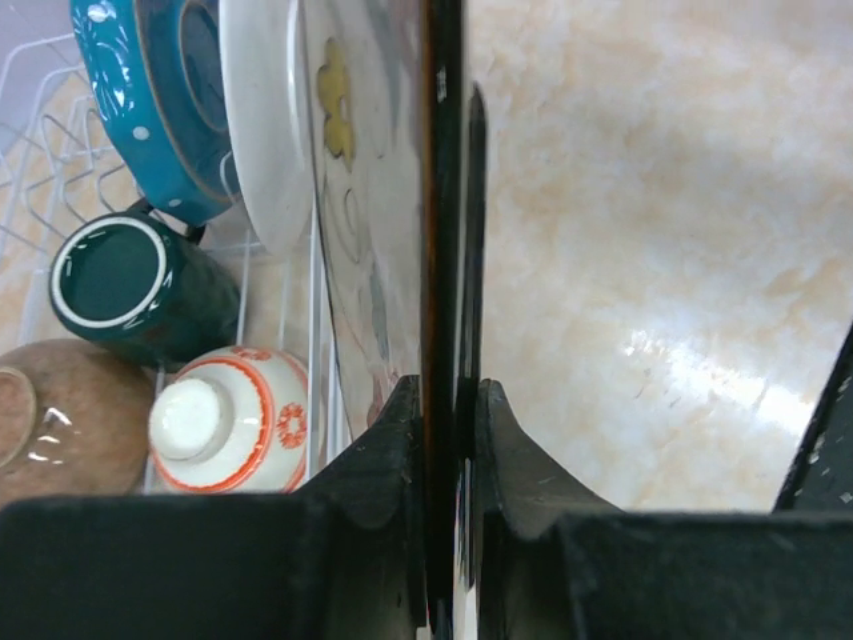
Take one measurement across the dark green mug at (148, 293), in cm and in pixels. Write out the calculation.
True span ≈ 7.9 cm
Edges: (104, 347), (191, 242)
Span in the image = sqrt((191 - 104)^2 + (347 - 242)^2) = 136 px
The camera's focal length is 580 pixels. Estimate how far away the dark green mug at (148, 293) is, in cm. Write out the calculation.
Depth = focal length * true span / span in the image = 580 * 7.9 / 136 = 33.7 cm
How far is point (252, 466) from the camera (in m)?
0.329
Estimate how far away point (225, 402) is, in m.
0.326
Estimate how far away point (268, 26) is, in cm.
28.7
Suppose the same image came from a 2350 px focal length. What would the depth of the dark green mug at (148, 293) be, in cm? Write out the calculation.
Depth = focal length * true span / span in the image = 2350 * 7.9 / 136 = 136.5 cm
